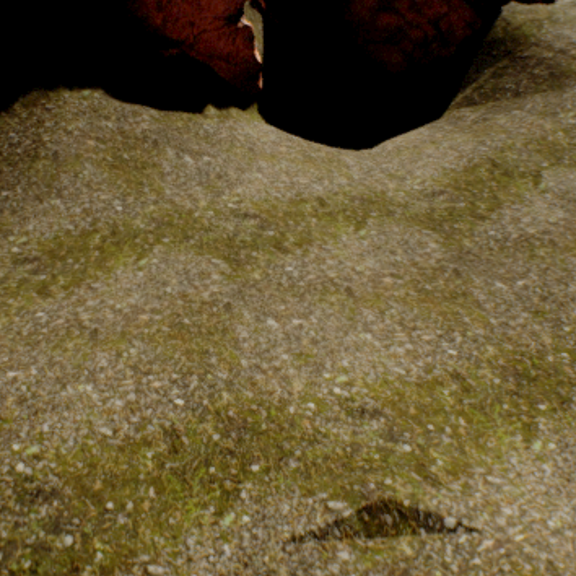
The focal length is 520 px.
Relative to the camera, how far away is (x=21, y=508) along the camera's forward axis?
4.44 meters

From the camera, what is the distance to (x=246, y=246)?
694 cm

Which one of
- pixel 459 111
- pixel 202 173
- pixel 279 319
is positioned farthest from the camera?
pixel 459 111

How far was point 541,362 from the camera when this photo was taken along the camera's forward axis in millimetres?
6388

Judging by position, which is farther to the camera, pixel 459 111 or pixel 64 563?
pixel 459 111

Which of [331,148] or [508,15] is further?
[508,15]

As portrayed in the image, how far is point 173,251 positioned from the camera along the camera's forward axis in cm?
664

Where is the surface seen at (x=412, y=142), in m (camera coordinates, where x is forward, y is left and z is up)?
(9.79, -2.29, 2.78)

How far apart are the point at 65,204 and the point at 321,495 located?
5.05 meters

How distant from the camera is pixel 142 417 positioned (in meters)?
5.07

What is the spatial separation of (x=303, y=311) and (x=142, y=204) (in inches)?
113

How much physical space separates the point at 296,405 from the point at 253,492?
951 millimetres

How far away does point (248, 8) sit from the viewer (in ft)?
33.1

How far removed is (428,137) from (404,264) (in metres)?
3.83

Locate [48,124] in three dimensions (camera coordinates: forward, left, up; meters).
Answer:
(7.52, 3.78, 2.57)

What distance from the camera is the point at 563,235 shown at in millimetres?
7663

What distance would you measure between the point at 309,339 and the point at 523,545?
2.51 m

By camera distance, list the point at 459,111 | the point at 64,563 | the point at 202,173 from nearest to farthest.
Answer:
the point at 64,563
the point at 202,173
the point at 459,111

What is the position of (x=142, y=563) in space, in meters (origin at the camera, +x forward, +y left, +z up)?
(4.29, 1.16, -2.10)

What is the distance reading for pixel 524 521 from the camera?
507 cm

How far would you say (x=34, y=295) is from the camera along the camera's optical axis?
6.02 metres

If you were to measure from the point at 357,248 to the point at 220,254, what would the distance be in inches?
74.1

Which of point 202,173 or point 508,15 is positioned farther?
point 508,15
